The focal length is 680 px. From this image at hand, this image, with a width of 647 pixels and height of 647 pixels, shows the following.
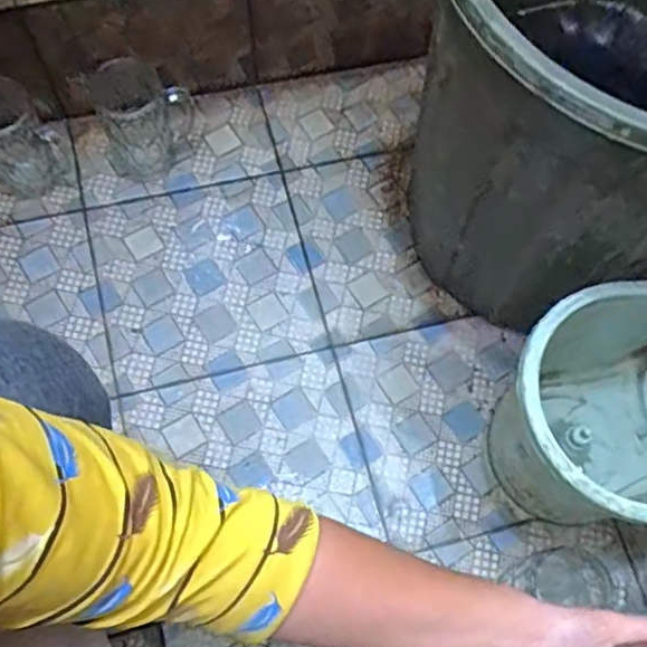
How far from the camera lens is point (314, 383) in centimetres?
78.2

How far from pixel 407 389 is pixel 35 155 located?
0.506m

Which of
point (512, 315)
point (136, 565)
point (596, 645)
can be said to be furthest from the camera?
point (512, 315)

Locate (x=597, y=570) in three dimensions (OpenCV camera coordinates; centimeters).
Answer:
(25.3, 22.8, 60.9)

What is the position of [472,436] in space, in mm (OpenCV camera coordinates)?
(169, 130, 767)

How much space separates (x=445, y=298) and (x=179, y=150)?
14.97 inches

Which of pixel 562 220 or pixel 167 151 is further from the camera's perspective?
pixel 167 151

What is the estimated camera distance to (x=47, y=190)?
33.97 inches

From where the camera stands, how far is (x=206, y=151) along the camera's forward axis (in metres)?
0.901

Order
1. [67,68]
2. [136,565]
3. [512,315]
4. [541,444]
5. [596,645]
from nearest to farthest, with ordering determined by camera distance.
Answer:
[136,565] < [596,645] < [541,444] < [512,315] < [67,68]

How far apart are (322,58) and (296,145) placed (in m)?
0.128

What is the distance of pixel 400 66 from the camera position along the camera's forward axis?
96.3 centimetres

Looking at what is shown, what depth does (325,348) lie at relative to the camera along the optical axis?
802 millimetres

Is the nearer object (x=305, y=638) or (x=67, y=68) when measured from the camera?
(x=305, y=638)

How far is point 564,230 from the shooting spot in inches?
23.64

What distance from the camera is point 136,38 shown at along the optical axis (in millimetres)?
839

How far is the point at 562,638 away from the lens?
0.409 metres

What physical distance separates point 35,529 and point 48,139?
2.050ft

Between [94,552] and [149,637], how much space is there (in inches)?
17.34

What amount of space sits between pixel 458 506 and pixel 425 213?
336 mm

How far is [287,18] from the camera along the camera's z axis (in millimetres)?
863

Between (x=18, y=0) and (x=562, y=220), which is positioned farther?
(x=18, y=0)

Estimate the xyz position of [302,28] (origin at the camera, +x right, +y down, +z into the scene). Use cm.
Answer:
(-2.6, -36.0, 88.4)
